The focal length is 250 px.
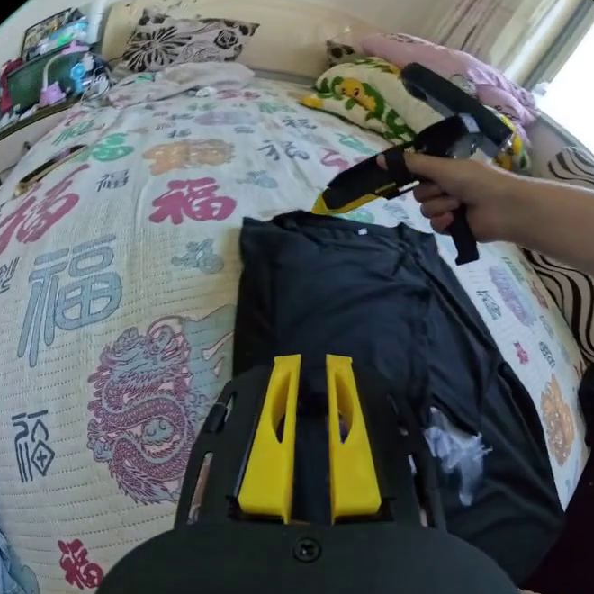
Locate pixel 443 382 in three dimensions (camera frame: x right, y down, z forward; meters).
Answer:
(0.189, 0.102, 0.277)

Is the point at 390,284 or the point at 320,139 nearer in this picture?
the point at 390,284

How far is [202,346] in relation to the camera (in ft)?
0.812

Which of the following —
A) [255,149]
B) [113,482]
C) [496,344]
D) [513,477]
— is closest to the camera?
[113,482]

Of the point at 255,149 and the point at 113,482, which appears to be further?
the point at 255,149

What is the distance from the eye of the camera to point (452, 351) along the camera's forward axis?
314mm

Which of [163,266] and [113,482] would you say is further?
[163,266]

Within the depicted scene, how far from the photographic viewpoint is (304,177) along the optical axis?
19.92 inches

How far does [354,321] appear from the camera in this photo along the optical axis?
30.2cm

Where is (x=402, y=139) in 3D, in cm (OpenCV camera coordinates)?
(43.2, -69.8, 94.0)

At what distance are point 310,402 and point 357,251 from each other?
246 mm

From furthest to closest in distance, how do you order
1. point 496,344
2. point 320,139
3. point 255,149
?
point 320,139 > point 255,149 > point 496,344

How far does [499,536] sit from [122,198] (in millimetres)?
786

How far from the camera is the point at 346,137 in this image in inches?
30.99

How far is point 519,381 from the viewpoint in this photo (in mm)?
313

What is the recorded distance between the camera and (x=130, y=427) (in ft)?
0.603

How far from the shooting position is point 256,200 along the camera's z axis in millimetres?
423

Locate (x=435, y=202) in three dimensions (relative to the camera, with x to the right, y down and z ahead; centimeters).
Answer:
(12.6, -9.4, 21.1)

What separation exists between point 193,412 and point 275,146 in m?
0.615

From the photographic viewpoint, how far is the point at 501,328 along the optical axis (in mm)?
403

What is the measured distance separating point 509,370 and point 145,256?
58.8 centimetres

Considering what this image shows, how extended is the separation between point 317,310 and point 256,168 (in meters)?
0.357

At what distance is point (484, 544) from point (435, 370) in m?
0.257
